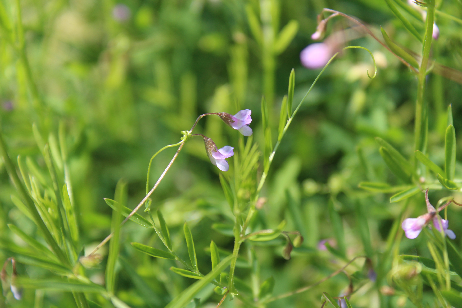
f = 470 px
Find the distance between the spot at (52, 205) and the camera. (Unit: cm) Looks like 8.4 cm.
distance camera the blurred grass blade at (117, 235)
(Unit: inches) The depth is 2.8 in.
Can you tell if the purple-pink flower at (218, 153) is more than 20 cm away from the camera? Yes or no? No.
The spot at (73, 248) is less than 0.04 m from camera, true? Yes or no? No.
